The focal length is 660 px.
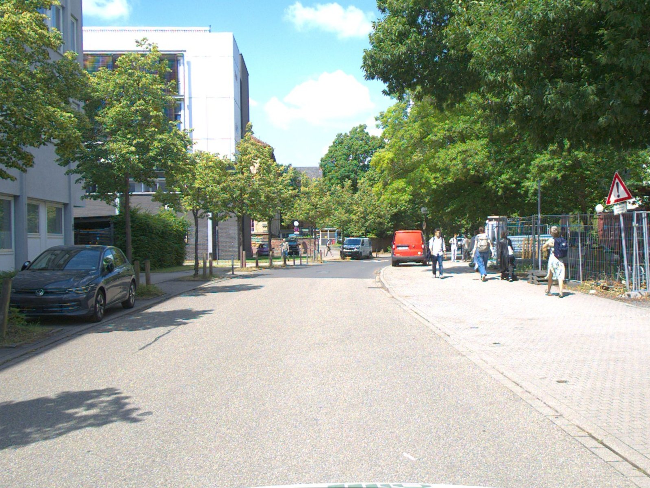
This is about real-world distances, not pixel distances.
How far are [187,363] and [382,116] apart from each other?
42680 mm

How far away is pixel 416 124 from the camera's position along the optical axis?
44218mm

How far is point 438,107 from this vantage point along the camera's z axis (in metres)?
23.9

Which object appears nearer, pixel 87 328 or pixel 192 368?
pixel 192 368

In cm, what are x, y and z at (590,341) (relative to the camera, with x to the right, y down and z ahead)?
(382, 134, 933)

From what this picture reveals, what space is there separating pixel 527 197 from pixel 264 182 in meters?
19.4

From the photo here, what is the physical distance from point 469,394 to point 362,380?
1.26 meters

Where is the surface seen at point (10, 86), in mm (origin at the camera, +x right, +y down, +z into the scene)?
(-4870, -2335, 10312)

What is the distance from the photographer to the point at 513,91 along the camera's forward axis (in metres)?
17.4

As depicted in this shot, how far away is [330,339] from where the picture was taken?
1008 centimetres

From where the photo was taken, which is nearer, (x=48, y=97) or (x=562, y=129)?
(x=48, y=97)

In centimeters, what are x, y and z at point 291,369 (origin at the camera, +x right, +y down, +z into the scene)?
(-39, 140, 770)

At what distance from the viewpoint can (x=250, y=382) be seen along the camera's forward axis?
7.13 meters

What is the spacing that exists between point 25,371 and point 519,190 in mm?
35395

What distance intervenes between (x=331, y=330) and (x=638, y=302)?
25.1 feet

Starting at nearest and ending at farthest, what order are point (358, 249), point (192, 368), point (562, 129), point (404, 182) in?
point (192, 368) < point (562, 129) < point (404, 182) < point (358, 249)

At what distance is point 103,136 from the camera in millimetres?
18378

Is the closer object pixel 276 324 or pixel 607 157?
pixel 276 324

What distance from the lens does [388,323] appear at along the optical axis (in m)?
12.0

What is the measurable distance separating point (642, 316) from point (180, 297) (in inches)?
484

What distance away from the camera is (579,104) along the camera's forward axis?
53.8 feet

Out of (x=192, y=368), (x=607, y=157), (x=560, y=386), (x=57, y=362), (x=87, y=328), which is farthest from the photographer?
(x=607, y=157)

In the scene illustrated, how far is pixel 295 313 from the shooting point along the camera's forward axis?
13851 mm
